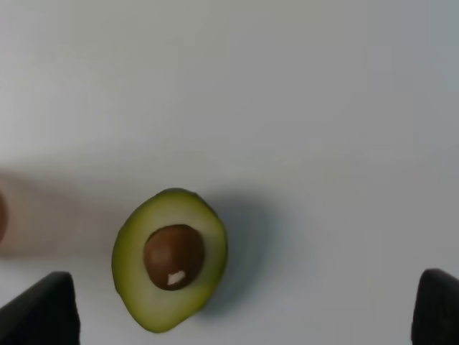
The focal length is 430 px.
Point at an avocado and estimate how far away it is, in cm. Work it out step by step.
Position in the image: (169, 255)
Edge pixels: (119, 294), (220, 220)
Apparent span = √((220 - 119)² + (294 - 220)²) = 125 px
Actual span ≈ 7.3 cm
Depth = focal length × actual span / apparent span = 430 × 7.3 / 125 = 25.1 cm
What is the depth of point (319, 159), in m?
0.275
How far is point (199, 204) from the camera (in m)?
0.247
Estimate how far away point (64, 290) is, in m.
0.111
